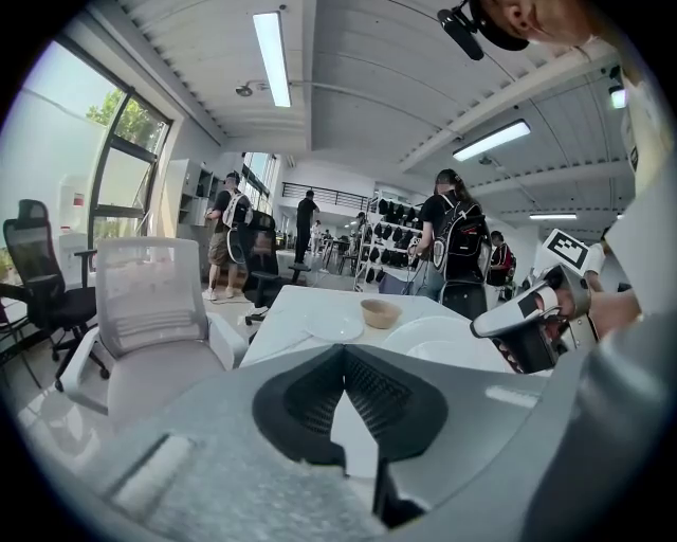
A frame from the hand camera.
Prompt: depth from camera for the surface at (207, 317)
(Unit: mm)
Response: Approximately 561 millimeters.

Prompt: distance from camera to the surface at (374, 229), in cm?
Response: 267.0 centimeters, roughly.

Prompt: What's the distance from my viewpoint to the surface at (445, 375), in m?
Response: 0.060 meters from the camera.

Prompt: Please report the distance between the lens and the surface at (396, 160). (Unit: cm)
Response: The surface at (396, 160) sits about 293.7 centimeters away.

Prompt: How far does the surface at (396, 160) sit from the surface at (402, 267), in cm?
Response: Roughly 228.4 centimeters in a straight line.

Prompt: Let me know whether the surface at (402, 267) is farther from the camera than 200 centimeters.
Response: yes

